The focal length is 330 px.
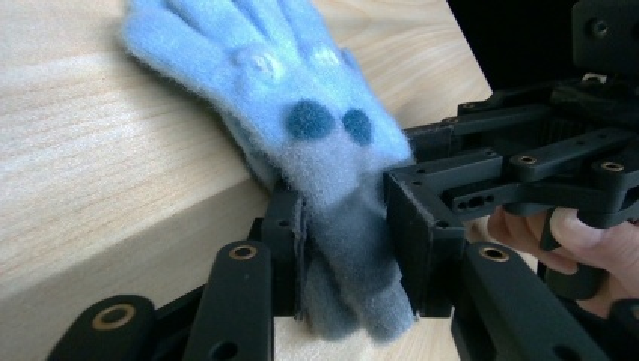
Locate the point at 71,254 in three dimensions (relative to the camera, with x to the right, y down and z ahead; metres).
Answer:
(-0.052, 0.016, 0.068)

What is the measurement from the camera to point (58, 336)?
0.06 m

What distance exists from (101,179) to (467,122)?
138mm

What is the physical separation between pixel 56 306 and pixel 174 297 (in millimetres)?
23

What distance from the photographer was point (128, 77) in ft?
0.29

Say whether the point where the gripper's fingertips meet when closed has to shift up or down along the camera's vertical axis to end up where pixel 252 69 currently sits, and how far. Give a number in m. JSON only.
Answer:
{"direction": "up", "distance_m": 0.037}

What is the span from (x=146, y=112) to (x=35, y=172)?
0.097ft

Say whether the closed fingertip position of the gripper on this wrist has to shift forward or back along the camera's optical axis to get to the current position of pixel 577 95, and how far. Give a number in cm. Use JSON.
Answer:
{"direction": "forward", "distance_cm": 3.2}

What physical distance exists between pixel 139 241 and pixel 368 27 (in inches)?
7.05

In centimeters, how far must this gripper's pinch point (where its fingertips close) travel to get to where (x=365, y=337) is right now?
5.0

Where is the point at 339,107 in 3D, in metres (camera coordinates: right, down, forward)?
(0.006, -0.022, 0.100)

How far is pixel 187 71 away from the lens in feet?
0.27

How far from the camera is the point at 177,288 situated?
80mm

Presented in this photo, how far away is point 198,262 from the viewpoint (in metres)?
0.09

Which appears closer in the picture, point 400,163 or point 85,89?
point 85,89

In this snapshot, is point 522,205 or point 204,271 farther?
point 522,205

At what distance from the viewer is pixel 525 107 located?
0.512 feet

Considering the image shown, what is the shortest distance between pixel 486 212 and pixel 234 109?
0.08m

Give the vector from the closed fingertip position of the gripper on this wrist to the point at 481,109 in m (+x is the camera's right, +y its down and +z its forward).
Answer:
(0.071, -0.043, 0.048)

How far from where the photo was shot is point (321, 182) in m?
0.09

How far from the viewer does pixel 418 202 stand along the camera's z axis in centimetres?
7.8

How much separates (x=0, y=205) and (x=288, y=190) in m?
0.06

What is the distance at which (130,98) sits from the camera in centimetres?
8.7

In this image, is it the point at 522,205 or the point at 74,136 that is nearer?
the point at 74,136

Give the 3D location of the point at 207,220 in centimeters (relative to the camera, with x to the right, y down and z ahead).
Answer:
(-3.1, 1.1, 9.1)
